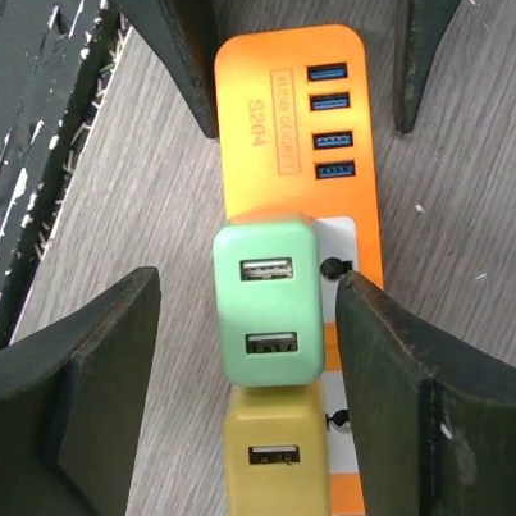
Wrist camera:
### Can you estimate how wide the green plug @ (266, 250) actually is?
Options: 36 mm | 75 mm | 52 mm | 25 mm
25 mm

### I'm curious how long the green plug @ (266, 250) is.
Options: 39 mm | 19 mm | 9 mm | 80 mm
39 mm

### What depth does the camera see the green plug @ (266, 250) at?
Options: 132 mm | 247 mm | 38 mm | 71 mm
132 mm

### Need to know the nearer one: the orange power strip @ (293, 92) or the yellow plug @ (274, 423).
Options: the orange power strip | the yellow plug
the yellow plug

